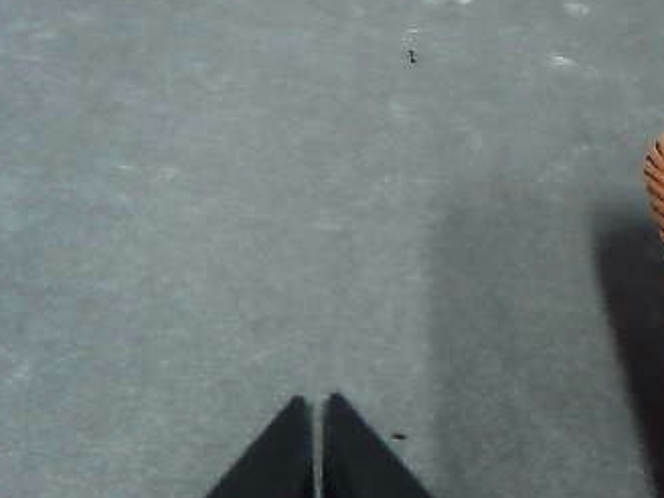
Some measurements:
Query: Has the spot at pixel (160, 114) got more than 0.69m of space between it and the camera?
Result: no
